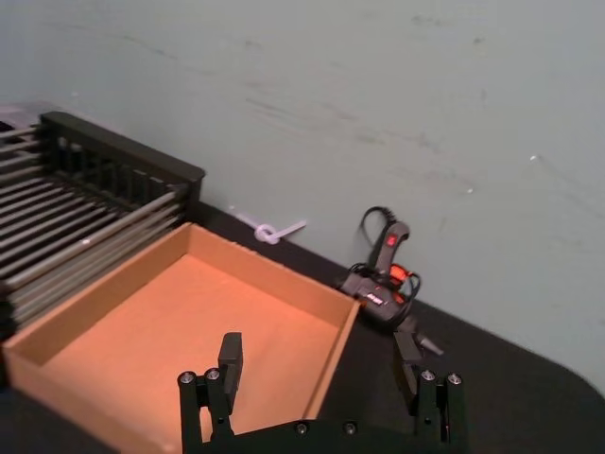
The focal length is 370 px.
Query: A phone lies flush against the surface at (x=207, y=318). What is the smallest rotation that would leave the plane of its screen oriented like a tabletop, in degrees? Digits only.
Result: 1
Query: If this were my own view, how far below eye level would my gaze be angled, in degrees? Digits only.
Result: 31
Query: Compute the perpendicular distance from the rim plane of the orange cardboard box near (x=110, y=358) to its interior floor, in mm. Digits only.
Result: 36
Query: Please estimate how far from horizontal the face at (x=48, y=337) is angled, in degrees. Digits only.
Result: 89
